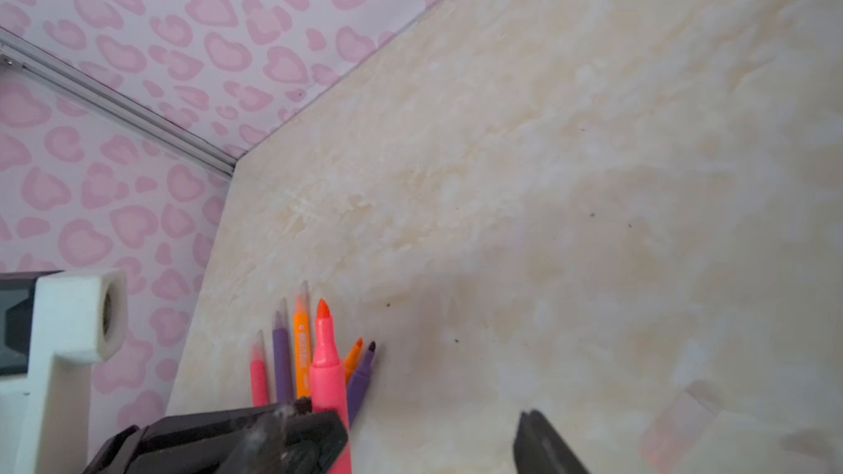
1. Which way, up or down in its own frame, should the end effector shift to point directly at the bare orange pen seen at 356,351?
down
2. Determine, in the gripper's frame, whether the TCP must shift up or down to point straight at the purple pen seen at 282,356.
down
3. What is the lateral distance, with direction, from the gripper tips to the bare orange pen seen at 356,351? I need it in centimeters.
3 to the left
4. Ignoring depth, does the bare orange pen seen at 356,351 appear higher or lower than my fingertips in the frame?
higher
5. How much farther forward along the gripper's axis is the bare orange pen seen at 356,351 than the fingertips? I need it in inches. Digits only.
8
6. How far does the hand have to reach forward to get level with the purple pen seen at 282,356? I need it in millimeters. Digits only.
260
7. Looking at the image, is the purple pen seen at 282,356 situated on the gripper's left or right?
left
